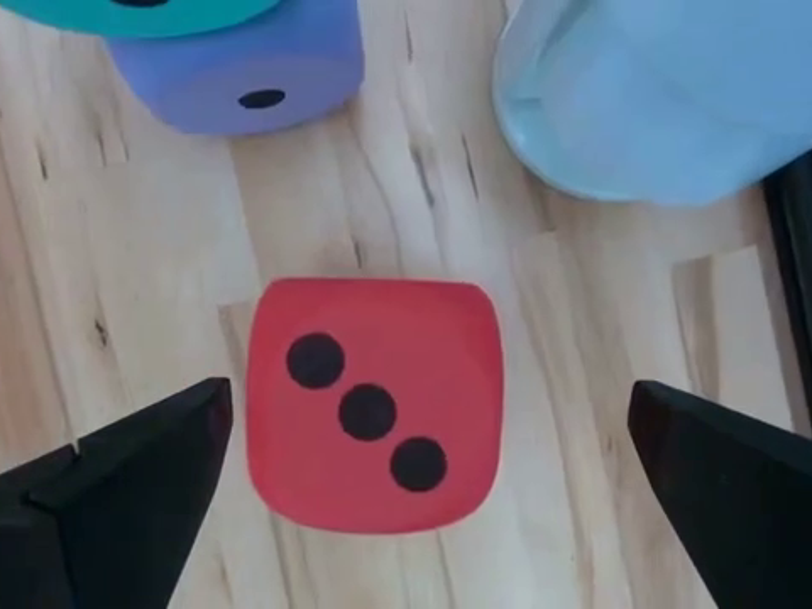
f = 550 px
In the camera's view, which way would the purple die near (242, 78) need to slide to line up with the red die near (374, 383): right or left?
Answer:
Right.
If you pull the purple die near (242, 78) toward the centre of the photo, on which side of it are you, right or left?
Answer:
Right.
